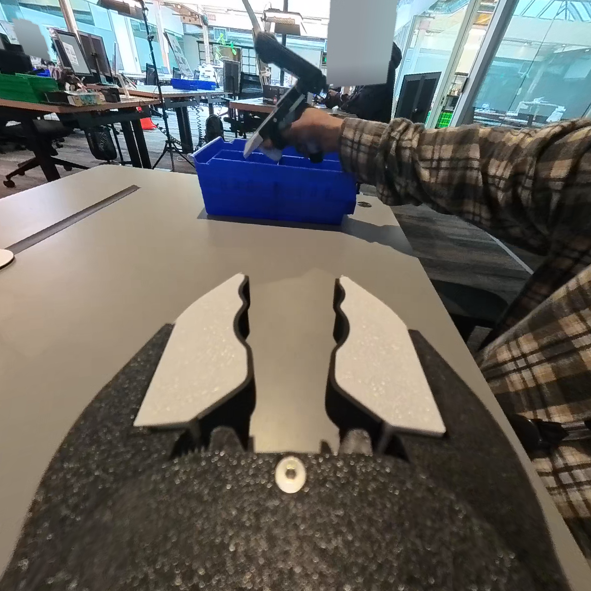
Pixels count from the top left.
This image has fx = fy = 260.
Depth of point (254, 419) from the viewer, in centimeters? 20.6 centimeters
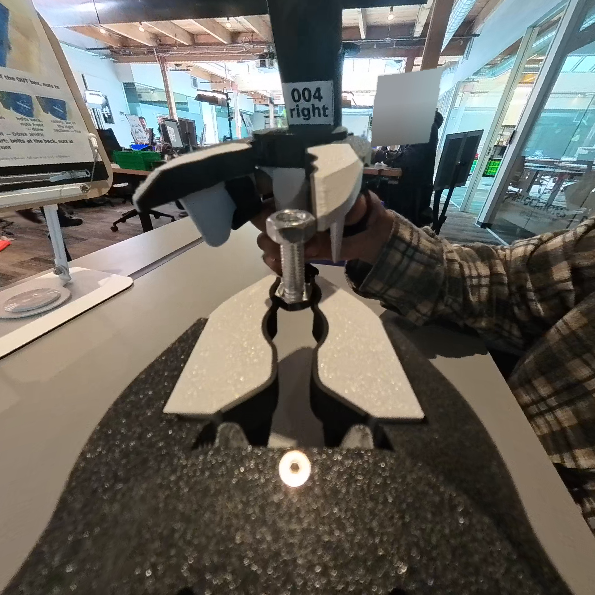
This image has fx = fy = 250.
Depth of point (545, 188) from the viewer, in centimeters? 264.6 centimeters
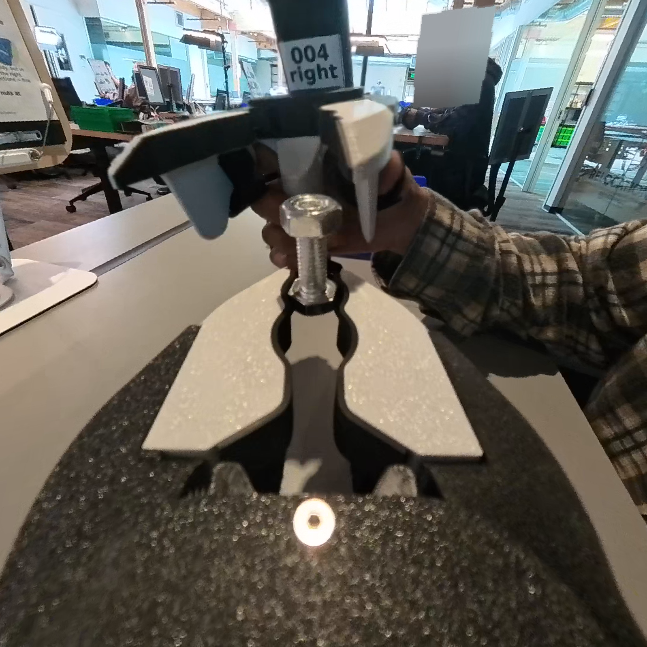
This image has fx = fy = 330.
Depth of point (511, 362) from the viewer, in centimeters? 34.8 centimeters
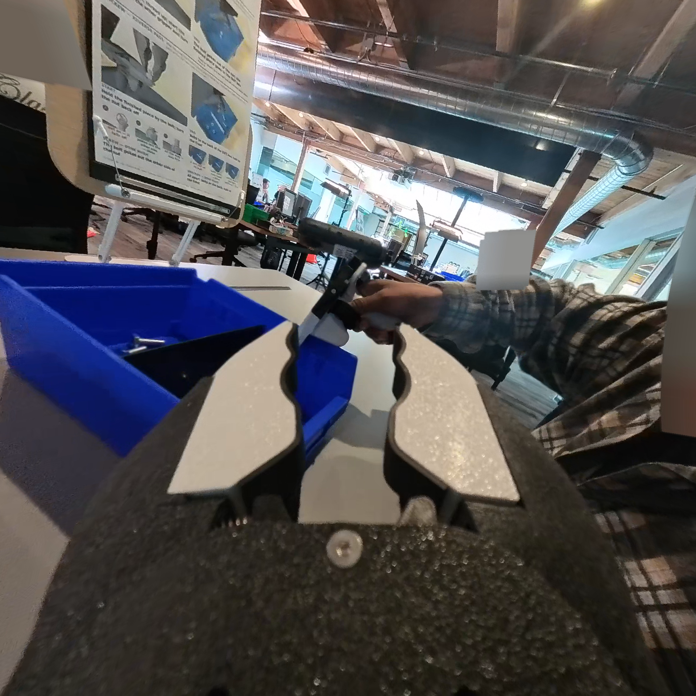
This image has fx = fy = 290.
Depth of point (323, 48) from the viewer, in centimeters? 407.1 centimeters
